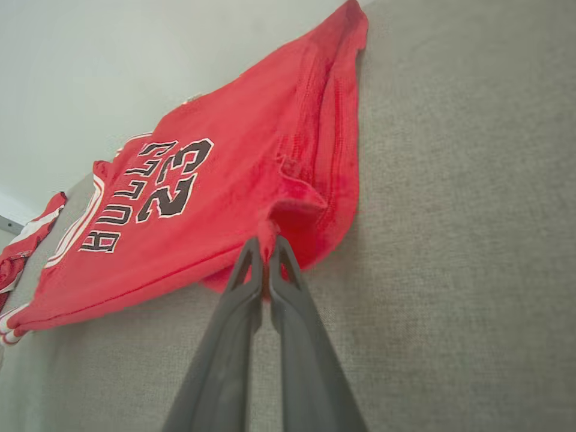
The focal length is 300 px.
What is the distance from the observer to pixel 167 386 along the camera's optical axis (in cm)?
20.0

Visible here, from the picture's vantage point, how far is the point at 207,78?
56.5cm

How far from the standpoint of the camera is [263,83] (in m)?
0.286

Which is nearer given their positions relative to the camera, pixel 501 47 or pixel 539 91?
pixel 539 91

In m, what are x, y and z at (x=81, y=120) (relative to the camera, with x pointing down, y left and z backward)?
(-0.226, 0.490, -0.683)

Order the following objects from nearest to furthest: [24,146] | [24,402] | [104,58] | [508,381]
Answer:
[508,381], [24,402], [104,58], [24,146]

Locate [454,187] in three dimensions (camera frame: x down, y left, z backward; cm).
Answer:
(-1.5, -9.1, -16.3)

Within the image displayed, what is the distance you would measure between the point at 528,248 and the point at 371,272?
71 millimetres

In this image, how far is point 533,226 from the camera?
13.3 centimetres

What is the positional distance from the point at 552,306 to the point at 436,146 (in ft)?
0.349

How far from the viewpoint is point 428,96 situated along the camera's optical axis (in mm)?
213

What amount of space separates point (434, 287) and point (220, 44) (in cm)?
53.3

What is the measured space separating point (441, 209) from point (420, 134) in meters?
0.062

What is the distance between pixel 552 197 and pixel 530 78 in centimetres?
8.6

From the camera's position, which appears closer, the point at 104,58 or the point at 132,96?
the point at 104,58

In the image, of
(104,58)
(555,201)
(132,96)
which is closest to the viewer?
(555,201)

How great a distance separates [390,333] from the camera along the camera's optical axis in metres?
0.141

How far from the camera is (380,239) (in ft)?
0.557

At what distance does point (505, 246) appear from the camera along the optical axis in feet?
0.441

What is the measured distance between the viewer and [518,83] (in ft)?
0.589

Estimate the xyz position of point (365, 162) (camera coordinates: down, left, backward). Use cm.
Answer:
(-3.7, -5.4, -20.9)

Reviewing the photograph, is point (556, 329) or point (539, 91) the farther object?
point (539, 91)

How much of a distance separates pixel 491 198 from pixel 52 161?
1025 millimetres
